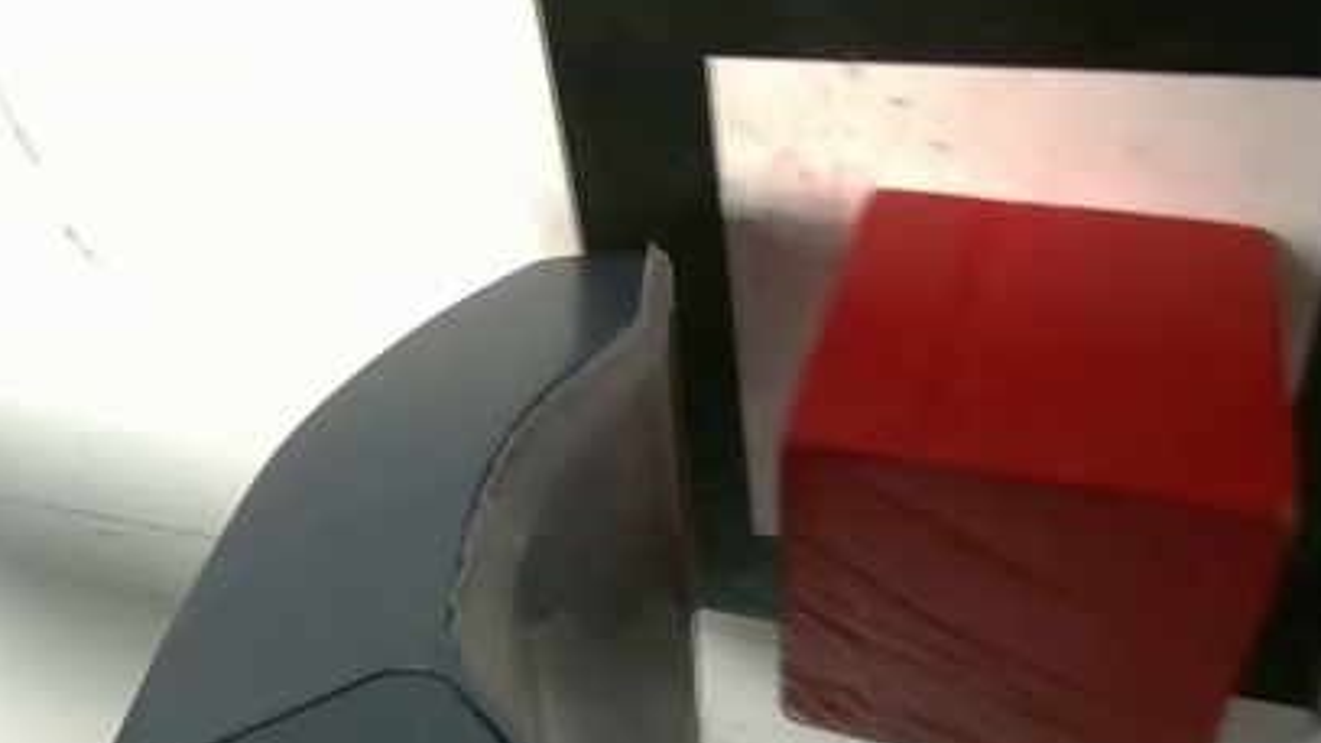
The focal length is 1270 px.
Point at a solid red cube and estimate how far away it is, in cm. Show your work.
Location: (1040, 462)
Opposite edges: (785, 465), (1288, 515)
Size in pixels = √((1288 - 785)² + (515 - 465)²) = 505 px
Real size ≈ 3.9 cm
Distance = focal length · real size / size in pixels = 1270 · 3.9 / 505 = 9.8 cm
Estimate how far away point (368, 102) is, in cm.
14.6
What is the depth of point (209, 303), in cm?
17.7
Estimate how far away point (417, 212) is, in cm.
15.5
